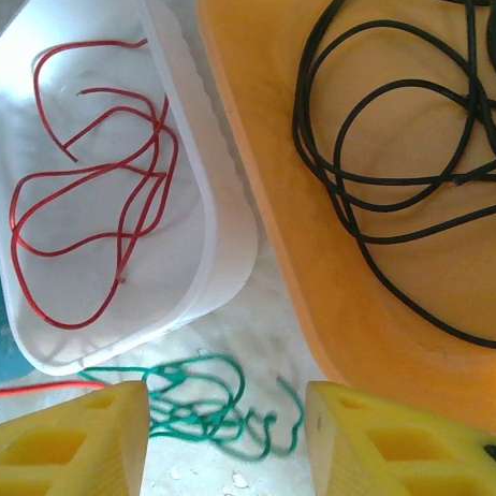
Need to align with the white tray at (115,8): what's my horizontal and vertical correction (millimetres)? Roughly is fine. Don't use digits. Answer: left by seventy-seven millimetres; up by ninety-three millimetres
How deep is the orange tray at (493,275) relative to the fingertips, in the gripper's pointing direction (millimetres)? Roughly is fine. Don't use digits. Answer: eighty-five millimetres
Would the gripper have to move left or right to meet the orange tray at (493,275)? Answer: right
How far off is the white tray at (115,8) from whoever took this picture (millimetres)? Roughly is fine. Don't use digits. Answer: two hundred ninety-nine millimetres
